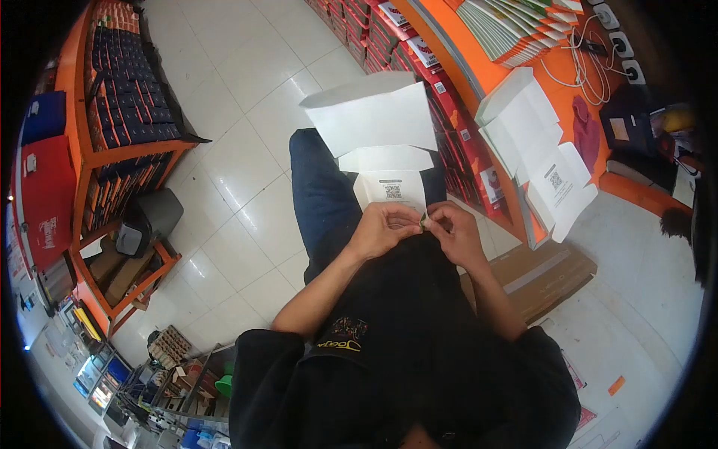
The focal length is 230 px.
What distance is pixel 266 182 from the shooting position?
1130 mm

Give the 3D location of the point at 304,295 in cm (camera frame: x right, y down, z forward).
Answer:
(-9.2, 10.8, 36.6)

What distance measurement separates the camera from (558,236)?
1.066 ft

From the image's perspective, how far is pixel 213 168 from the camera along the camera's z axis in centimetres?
109.1

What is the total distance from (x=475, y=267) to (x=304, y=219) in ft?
1.25

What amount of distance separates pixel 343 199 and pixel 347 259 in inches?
6.40

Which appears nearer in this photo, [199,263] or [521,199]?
[521,199]

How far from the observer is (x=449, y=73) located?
0.31m

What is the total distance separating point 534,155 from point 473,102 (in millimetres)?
147

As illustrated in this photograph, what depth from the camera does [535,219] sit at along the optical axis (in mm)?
356

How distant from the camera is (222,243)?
128.3cm

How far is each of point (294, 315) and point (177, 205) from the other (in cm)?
138.6

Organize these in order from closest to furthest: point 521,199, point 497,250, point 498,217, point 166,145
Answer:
point 521,199
point 498,217
point 166,145
point 497,250

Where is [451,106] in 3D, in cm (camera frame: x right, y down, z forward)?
(20.0, -27.0, 41.9)

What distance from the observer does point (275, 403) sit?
0.717 feet

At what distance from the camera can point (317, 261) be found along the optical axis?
20.04 inches

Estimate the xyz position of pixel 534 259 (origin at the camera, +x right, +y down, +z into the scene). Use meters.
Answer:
(1.088, 0.177, 1.115)

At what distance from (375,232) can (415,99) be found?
8.20 inches

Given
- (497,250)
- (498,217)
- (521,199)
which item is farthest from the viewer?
(497,250)

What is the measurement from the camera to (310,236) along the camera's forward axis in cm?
51.9

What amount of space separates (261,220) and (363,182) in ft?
3.17

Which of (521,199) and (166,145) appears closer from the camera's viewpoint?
(521,199)
